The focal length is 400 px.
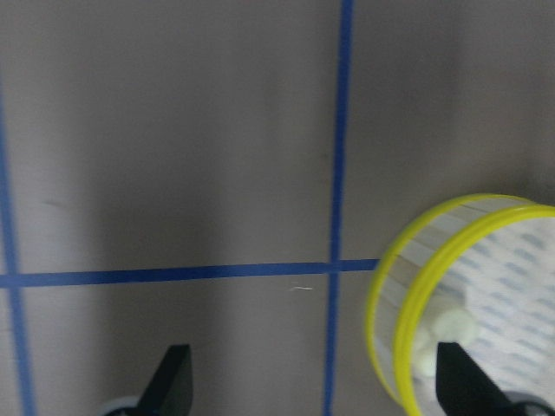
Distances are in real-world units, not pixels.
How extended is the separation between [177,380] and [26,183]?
214 mm

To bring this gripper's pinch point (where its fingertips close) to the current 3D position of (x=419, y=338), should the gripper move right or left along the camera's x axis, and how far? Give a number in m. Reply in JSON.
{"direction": "right", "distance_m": 0.096}

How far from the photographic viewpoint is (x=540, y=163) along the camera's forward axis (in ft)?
1.202

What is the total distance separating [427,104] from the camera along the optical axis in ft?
1.081

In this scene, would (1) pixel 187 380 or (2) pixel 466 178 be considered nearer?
(1) pixel 187 380

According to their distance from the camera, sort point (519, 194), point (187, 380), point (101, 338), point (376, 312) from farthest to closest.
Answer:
point (519, 194) → point (376, 312) → point (101, 338) → point (187, 380)

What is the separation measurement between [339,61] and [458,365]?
0.241 m

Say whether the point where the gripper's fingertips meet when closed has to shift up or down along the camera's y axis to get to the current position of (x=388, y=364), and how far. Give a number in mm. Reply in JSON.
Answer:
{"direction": "down", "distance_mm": 65}

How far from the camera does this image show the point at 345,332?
35.0 cm

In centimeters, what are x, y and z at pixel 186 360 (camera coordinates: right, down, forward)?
(-3.3, 5.3, 13.9)

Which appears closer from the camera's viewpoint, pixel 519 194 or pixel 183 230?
pixel 183 230

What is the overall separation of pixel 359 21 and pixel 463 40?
3.65 inches

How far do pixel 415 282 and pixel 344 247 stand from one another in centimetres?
6.9

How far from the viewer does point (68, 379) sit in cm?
30.3

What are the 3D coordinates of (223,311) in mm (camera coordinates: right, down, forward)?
(-46, 84, 321)

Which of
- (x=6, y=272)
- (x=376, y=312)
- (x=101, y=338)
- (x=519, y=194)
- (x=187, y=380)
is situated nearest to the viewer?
(x=187, y=380)

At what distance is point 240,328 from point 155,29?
23.3 centimetres

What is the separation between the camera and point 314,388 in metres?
0.353

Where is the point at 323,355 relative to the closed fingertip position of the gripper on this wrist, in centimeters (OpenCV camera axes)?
(2.5, 7.1, 18.9)

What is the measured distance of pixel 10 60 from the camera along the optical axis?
255 millimetres

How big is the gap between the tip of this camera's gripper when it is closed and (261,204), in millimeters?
166

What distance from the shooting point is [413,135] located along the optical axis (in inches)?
13.04

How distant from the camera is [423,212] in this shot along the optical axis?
344 millimetres

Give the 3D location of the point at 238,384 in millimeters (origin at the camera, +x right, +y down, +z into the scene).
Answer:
(-36, 149, 336)

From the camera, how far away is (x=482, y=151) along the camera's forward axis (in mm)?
349

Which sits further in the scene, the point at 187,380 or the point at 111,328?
the point at 111,328

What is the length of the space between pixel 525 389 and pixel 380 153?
255 millimetres
